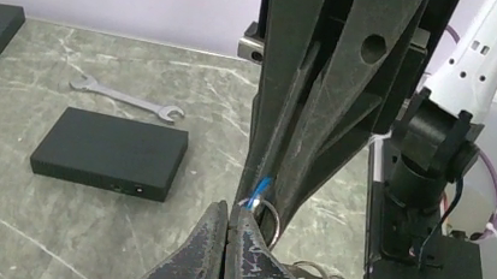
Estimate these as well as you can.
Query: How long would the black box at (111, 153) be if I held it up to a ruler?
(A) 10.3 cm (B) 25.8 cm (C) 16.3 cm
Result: (C)
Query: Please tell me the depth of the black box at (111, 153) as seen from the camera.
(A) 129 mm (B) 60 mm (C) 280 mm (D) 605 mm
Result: (D)
